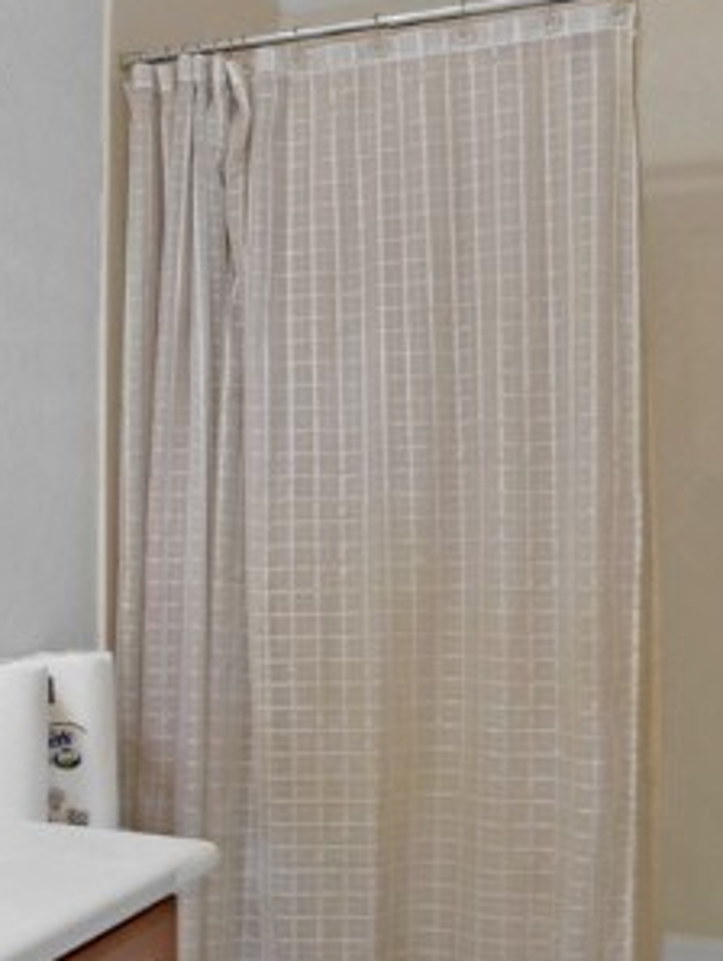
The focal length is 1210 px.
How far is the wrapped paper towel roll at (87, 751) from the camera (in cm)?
176.6
